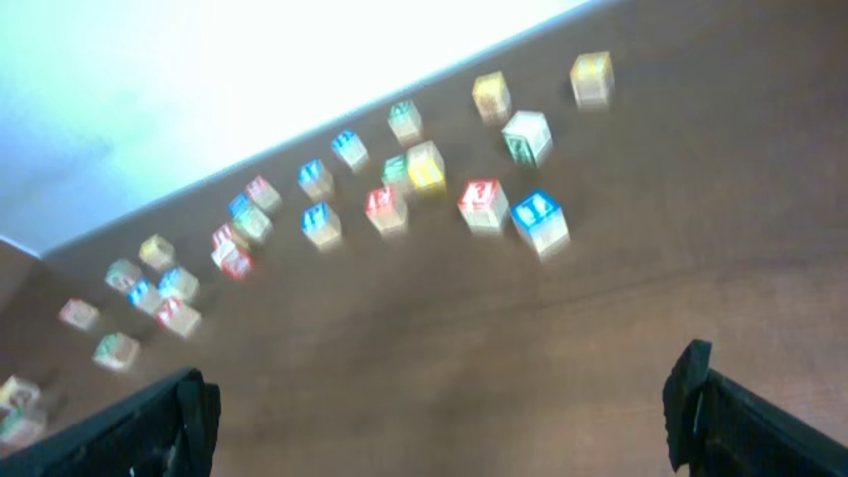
To place the yellow cube at <592, 81> at the yellow-topped cube at <425, 163>, which direction across the image would it travel, left or right?
Options: right | left

left

Considering only width, is the yellow-topped cube at <425, 163> too wide to pass between fingers opened to 6 cm?
Options: Yes | No

No

If someone slid the yellow cube at <592, 81> over to the yellow-topped cube at <425, 163>, would it travel up or down in the frame?
Options: down | up

down

width of the yellow cube at <592, 81> more than 7 cm?
Options: Yes | No

No

